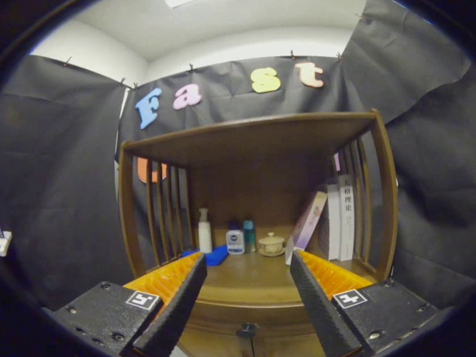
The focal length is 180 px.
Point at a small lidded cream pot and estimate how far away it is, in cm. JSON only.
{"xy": [272, 244], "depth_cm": 51.4}
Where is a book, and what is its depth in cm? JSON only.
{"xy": [306, 223], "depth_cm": 43.5}
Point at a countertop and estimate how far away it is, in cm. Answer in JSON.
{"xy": [250, 282], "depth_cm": 36.1}
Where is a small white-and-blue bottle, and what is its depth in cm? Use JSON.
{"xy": [235, 240], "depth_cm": 57.2}
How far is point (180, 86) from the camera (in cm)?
113.9
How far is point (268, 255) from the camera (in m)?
0.516
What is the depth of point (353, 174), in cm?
39.7
